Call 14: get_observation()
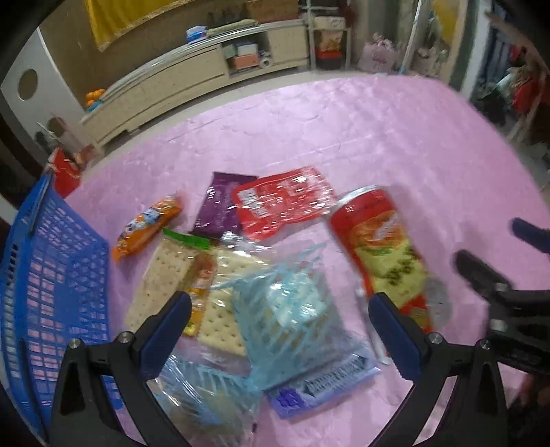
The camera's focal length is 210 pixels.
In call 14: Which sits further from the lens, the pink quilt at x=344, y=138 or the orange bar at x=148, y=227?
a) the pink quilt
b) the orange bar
a) the pink quilt
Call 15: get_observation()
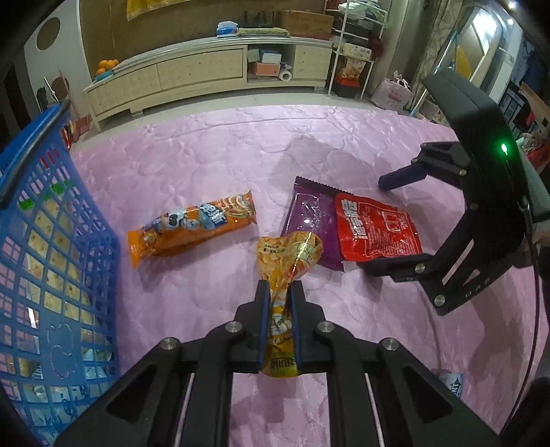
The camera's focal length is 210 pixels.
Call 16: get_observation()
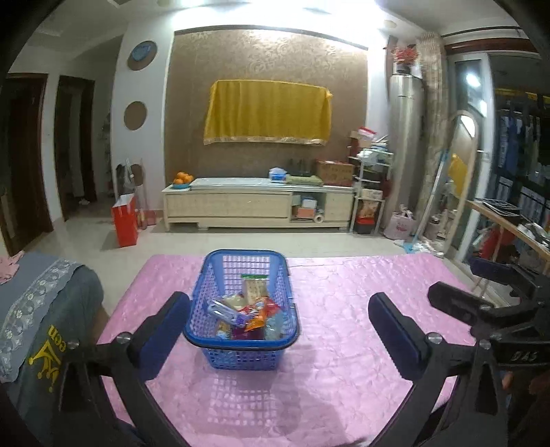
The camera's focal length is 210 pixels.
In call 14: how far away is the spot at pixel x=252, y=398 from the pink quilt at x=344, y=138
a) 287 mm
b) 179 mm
a) 287 mm
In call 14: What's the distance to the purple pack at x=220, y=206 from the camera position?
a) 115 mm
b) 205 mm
b) 205 mm
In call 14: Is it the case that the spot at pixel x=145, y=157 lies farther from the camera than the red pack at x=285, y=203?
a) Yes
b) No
a) Yes
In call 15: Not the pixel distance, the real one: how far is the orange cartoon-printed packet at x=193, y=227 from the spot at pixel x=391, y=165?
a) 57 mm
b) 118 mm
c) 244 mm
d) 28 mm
c) 244 mm
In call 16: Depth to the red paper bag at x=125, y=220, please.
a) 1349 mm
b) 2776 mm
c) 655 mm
a) 1349 mm
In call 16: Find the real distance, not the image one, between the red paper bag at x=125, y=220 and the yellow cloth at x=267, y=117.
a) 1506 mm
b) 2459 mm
a) 1506 mm
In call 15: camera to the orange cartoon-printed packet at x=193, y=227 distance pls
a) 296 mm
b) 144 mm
b) 144 mm
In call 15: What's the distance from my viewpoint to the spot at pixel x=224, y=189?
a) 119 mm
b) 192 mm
b) 192 mm
